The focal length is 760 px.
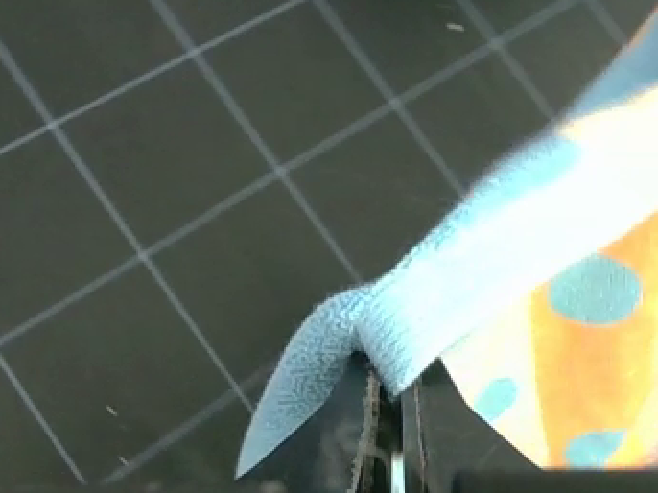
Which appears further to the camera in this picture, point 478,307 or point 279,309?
point 279,309

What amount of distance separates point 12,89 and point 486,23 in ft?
1.15

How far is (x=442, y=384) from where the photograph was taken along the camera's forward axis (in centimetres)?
11.2

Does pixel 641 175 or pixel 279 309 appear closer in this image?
pixel 641 175

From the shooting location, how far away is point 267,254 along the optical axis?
52.0 centimetres

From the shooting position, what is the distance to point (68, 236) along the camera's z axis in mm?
504

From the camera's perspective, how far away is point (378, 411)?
0.10 m

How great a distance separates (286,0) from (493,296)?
0.50 metres

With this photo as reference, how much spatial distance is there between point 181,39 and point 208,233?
0.15m

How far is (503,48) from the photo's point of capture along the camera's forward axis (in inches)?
23.47

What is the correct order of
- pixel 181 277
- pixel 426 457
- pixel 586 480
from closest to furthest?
pixel 586 480
pixel 426 457
pixel 181 277

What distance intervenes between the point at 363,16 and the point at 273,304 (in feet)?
0.78

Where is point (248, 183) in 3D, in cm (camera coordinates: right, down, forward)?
(-5.4, -4.4, 53.2)

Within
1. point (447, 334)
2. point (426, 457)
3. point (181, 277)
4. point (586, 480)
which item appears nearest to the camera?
point (586, 480)

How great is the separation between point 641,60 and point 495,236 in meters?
0.07

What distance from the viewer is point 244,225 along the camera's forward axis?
52.3cm

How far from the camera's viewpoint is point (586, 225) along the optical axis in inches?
5.45

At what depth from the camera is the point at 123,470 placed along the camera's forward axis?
1.538 feet

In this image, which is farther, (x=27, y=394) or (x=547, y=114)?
(x=547, y=114)

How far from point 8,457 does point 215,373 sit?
5.02 inches

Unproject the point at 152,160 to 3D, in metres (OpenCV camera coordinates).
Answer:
(-0.118, -0.058, 0.526)

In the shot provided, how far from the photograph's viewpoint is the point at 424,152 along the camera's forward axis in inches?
22.01

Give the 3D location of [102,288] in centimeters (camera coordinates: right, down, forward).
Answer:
(-14.3, 2.7, 49.8)
